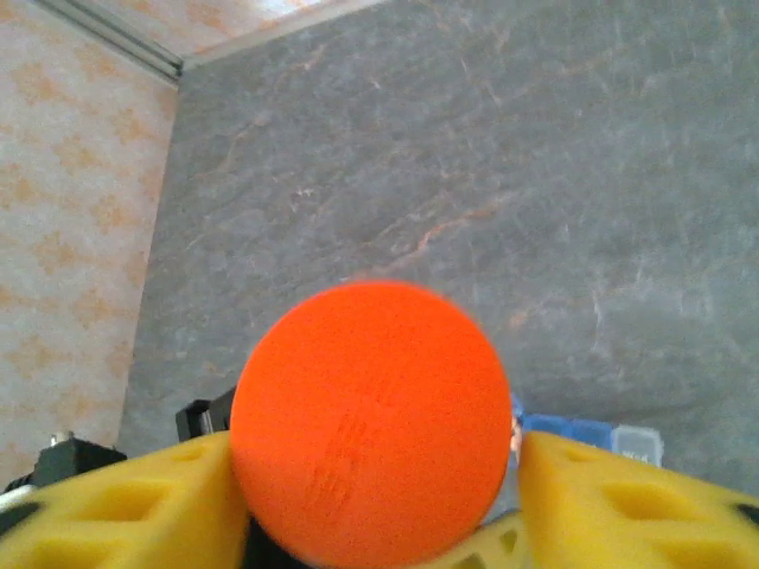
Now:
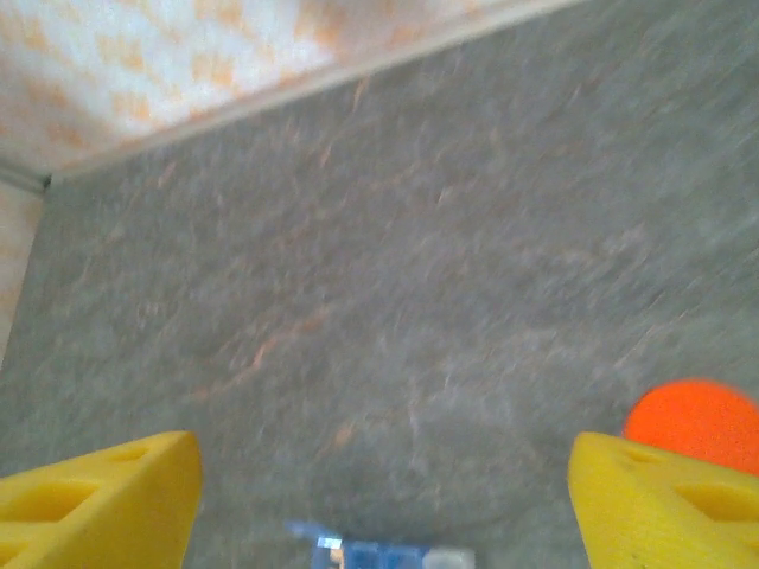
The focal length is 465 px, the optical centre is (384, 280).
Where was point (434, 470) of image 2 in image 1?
[619, 356]
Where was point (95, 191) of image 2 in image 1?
[235, 75]
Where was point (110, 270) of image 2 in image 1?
[257, 155]
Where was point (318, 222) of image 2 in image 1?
[493, 109]
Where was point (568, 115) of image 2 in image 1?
out of view
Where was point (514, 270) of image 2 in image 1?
[731, 164]
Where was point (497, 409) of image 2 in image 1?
[697, 303]
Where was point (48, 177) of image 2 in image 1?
[180, 62]
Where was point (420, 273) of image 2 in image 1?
[614, 164]
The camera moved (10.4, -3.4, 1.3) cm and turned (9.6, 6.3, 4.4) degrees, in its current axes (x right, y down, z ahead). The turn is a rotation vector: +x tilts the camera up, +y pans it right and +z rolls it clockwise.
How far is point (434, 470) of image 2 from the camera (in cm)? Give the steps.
Match in image 1: (619, 356)
Lens distortion: small
With the camera's turn undone = (619, 356) rotated by (-9.6, -6.3, -4.4) degrees = (573, 417)
Shift in x = 573 − 434 = 139 px
Pixels from centre = 573 − 384 = 189 px
Depth = (focal length × move right − pixels from centre × move ahead) / shift = (465 × 10.4 − 189 × 1.3) / 139 = (4836 − 245.7) / 139 = 4590.3 / 139 = 33.0 cm
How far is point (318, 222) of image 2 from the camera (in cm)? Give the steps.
Match in image 1: (493, 109)
Lens distortion: small
With the camera's turn undone = (493, 109) rotated by (-9.6, -6.3, -4.4) degrees = (427, 190)
Shift in x = 427 − 318 = 109 px
Pixels from centre = 427 − 384 = 43 px
Depth = (focal length × move right − pixels from centre × move ahead) / shift = (465 × 10.4 − 43 × 1.3) / 109 = (4836 − 55.9) / 109 = 4780.1 / 109 = 43.9 cm
